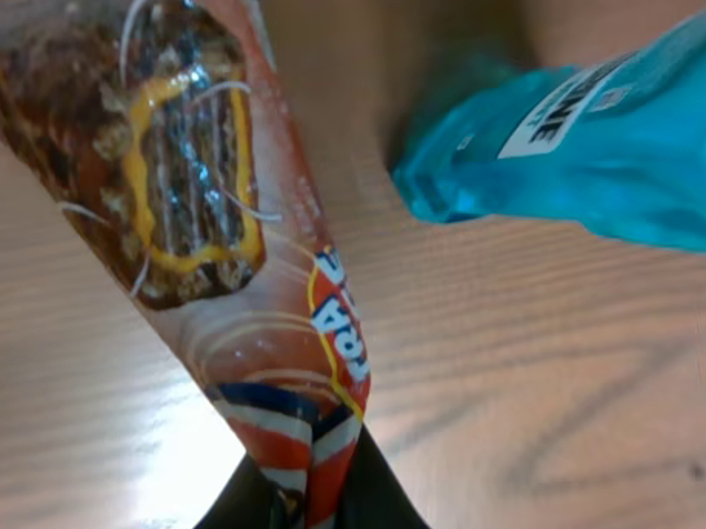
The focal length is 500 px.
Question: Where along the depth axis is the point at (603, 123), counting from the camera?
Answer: 10.8 centimetres

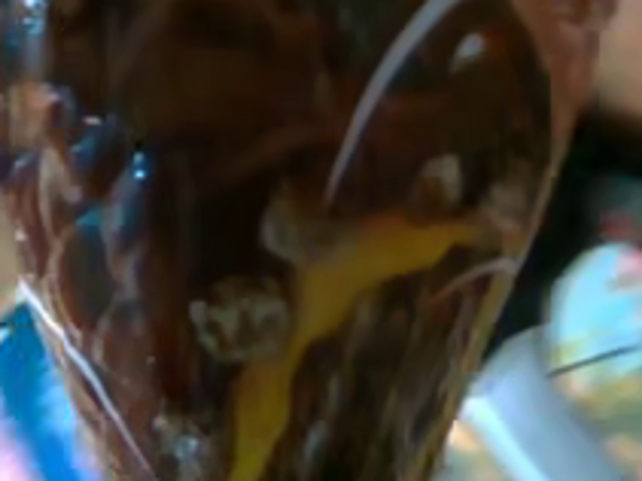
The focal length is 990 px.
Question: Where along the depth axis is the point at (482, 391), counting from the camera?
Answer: 55.0 centimetres

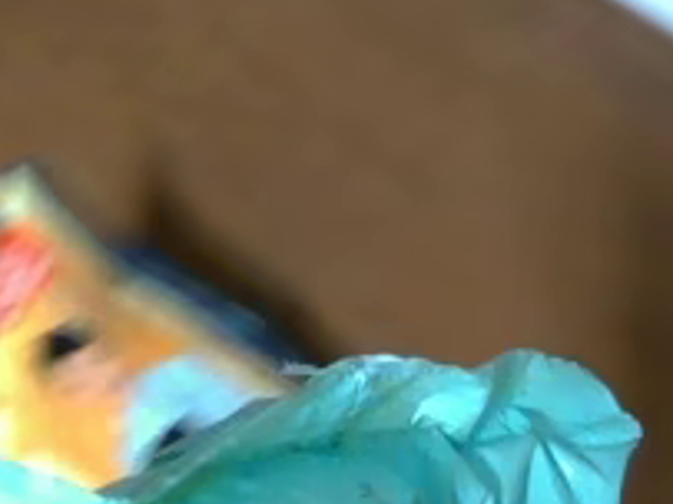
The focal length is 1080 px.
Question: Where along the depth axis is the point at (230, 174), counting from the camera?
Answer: 36.3 centimetres

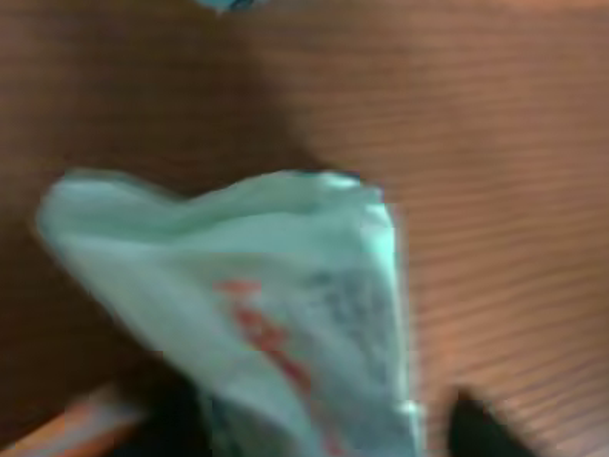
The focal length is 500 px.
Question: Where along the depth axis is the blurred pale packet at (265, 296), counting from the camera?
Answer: 9.1 centimetres

